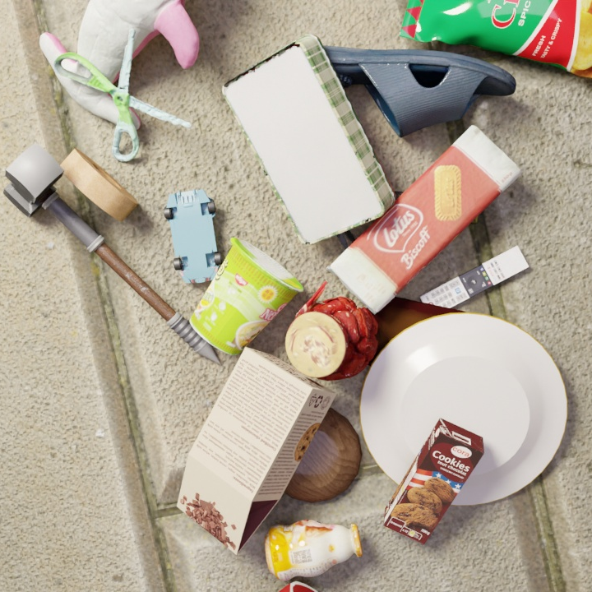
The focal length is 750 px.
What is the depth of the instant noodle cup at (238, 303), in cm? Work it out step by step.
Endpoints: (272, 258), (206, 341)
Real span ≈ 12.0 cm
Span in pixels = √((272 − 206)² + (341 − 258)²) = 106 px
Distance from the camera = focal length × real span / span in pixels = 750 × 12.0 / 106 = 84.9 cm
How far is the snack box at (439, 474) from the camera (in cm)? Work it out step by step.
Endpoints: (465, 429), (402, 534)
Real span ≈ 13.7 cm
Span in pixels = √((465 − 402)² + (534 − 429)²) = 122 px
Distance from the camera = focal length × real span / span in pixels = 750 × 13.7 / 122 = 84.2 cm
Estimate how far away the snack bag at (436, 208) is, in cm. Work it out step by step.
Endpoints: (351, 293), (498, 146)
Real span ≈ 23.0 cm
Span in pixels = √((498 − 351)² + (293 − 146)²) = 208 px
Distance from the camera = focal length × real span / span in pixels = 750 × 23.0 / 208 = 82.9 cm
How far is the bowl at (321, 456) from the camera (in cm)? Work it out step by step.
Endpoints: (345, 417), (302, 501)
Real span ≈ 11.0 cm
Span in pixels = √((345 − 302)² + (501 − 417)²) = 94 px
Distance from the camera = focal length × real span / span in pixels = 750 × 11.0 / 94 = 87.8 cm
